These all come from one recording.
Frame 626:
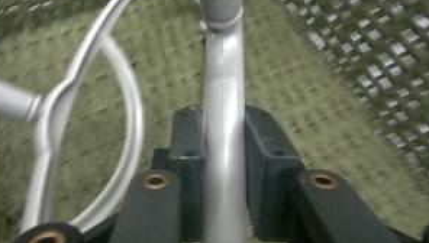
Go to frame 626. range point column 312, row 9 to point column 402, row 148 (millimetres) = 119
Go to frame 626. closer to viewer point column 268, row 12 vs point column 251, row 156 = point column 251, row 156
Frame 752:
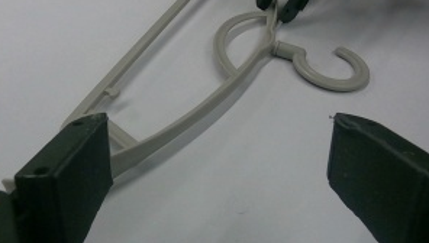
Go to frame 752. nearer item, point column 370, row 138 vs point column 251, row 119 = point column 370, row 138
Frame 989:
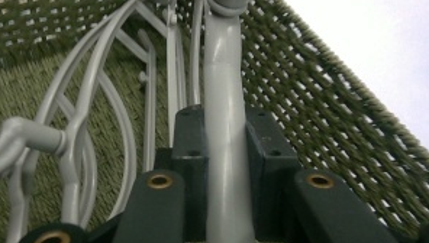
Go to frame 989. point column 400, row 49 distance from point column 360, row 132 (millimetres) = 308
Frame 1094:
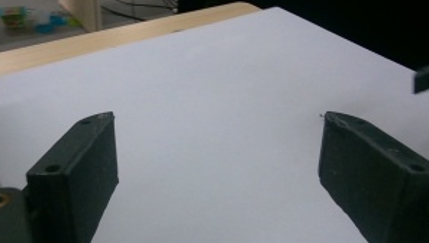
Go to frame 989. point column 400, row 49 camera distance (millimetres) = 453
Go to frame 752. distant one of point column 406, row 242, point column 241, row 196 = point column 241, row 196
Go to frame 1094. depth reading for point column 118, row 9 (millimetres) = 1984
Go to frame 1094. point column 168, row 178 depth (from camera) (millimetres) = 304
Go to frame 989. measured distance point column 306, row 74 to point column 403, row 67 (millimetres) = 277
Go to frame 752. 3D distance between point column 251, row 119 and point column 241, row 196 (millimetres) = 65
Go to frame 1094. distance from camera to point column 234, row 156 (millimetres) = 340
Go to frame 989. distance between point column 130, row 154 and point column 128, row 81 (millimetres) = 76
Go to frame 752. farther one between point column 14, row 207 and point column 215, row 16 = point column 215, row 16
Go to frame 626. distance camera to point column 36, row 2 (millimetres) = 238
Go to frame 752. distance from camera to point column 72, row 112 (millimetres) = 227
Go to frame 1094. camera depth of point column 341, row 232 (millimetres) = 293
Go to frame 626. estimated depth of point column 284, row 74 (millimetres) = 240
